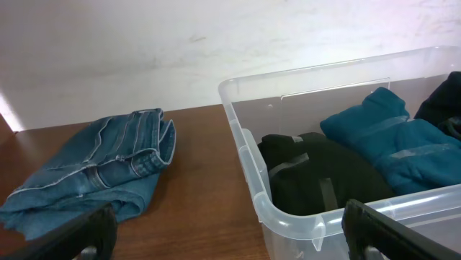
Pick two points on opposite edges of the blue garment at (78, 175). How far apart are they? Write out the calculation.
True span ≈ 21.7 cm
Edges: (16, 188), (171, 157)
Span in pixels = √((171 - 16)² + (188 - 157)²) = 158 px
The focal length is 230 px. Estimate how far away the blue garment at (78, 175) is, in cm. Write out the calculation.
Distance from the camera = focal length × true span / span in pixels = 230 × 21.7 / 158 = 31.6 cm
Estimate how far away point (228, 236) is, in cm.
28.1
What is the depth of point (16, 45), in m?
0.545
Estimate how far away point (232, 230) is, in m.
0.287
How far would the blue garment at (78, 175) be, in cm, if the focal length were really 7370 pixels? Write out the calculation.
Distance from the camera = focal length × true span / span in pixels = 7370 × 21.7 / 158 = 1012.2 cm
